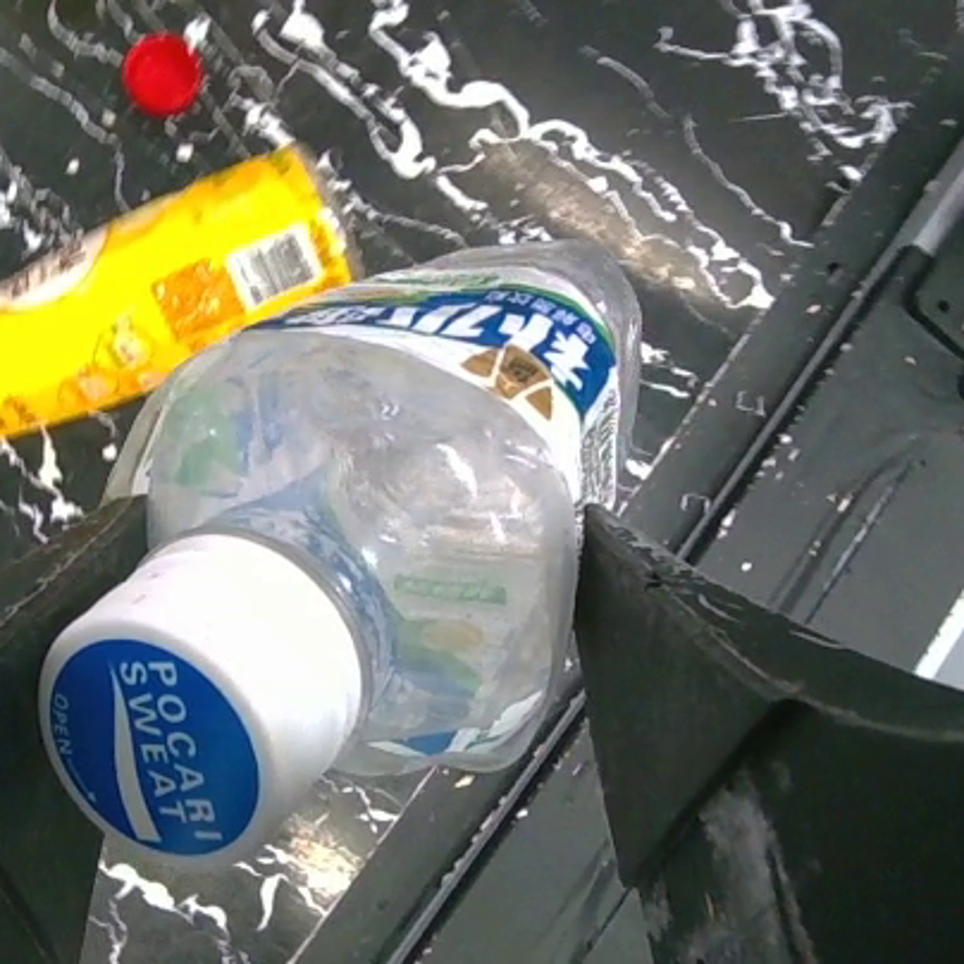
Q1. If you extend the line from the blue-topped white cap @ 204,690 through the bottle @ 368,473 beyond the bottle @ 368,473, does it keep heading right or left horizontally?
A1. Right.

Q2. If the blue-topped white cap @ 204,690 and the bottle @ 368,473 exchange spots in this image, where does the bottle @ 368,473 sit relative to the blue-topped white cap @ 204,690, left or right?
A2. Left.

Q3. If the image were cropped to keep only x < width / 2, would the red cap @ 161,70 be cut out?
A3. No.

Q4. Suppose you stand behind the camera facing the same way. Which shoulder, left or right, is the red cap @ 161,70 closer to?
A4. Left.

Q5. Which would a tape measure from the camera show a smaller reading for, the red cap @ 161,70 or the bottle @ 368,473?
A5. The bottle.

